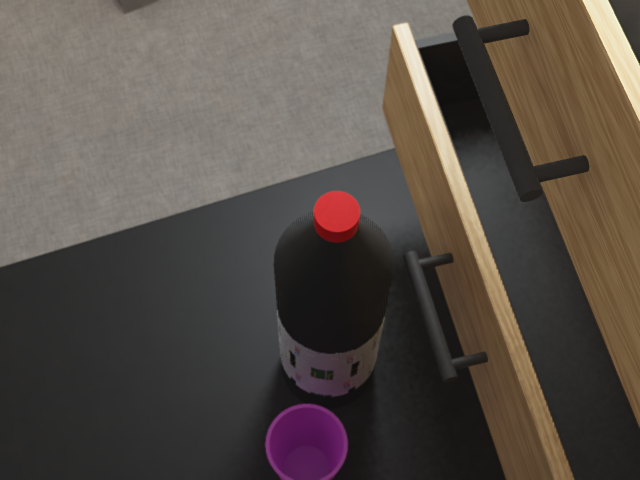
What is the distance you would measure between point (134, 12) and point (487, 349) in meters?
1.680

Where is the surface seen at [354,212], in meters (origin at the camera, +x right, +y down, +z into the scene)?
(0.023, -0.018, 0.625)

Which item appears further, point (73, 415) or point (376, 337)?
point (73, 415)

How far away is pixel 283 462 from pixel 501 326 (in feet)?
0.991

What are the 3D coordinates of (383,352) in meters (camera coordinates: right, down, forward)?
(0.060, 0.107, 0.911)

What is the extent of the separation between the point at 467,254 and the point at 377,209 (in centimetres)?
30.9

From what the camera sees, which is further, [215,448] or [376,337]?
[215,448]

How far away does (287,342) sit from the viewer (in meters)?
0.774

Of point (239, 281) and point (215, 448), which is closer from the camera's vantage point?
point (215, 448)

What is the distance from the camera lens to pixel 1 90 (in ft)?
6.758

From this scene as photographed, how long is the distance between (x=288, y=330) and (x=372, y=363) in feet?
0.389

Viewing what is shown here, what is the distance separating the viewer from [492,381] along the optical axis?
0.684 meters

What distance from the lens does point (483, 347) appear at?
0.688 meters

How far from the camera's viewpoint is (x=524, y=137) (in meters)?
0.512

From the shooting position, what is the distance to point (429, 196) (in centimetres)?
74.7

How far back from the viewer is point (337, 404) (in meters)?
0.876

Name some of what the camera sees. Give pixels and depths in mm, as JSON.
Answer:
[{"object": "bottle", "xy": [331, 300], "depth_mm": 667}]

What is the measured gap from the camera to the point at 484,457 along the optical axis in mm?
868
